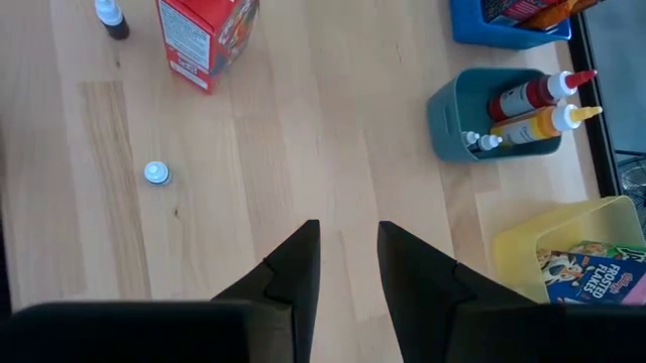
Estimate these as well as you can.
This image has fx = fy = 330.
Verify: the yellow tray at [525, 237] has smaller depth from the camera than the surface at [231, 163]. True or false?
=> false
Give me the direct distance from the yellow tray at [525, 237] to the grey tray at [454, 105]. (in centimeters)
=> I get 17.6 cm.
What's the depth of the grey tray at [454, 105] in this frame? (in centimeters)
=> About 34.5 cm.
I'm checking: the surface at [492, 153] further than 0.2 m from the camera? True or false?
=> true
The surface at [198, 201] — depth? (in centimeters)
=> The surface at [198, 201] sits about 30.8 cm away.
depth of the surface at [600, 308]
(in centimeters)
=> It's 3.5 cm away.
